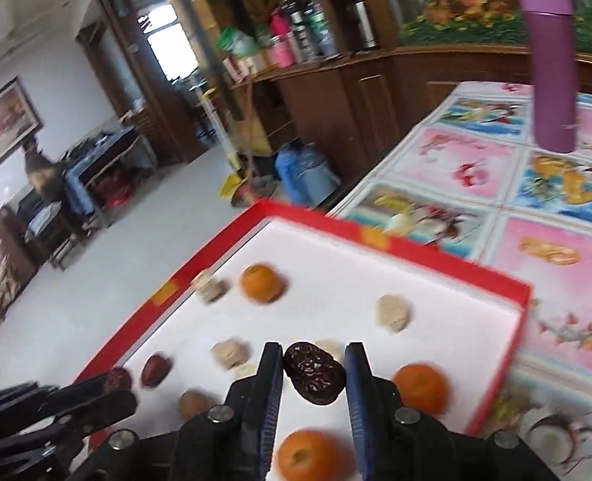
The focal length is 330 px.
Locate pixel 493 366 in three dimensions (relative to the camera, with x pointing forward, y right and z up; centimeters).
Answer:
(16.0, 11.8, -7.3)

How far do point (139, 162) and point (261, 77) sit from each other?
268.3 centimetres

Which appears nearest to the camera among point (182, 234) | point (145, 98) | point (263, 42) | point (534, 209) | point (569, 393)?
point (569, 393)

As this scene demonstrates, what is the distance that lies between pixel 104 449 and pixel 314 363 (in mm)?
80

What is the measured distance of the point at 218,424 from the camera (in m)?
0.067

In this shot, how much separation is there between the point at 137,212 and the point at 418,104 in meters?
2.744

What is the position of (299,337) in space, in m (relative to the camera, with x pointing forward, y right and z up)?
(0.224, 0.002, -0.068)

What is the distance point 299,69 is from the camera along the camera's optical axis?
4.718 ft

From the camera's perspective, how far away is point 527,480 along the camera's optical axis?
0.041 meters

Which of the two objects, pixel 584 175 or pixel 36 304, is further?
pixel 36 304

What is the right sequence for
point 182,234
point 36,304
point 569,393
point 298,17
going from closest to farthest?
point 569,393 → point 298,17 → point 182,234 → point 36,304

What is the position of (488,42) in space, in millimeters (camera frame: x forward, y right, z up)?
(913, 703, 769)

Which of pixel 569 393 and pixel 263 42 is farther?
pixel 263 42

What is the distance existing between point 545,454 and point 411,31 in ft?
4.875

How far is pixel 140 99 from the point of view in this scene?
3.386 m

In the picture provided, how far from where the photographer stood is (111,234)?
2.885m

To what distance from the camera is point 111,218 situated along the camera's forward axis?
3.245m

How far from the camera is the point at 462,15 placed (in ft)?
3.044

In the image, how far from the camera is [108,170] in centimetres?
359.3

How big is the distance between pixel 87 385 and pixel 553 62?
506 millimetres

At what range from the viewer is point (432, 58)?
1.097 meters

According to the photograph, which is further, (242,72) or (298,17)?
(242,72)

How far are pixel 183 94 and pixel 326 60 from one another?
8.920ft
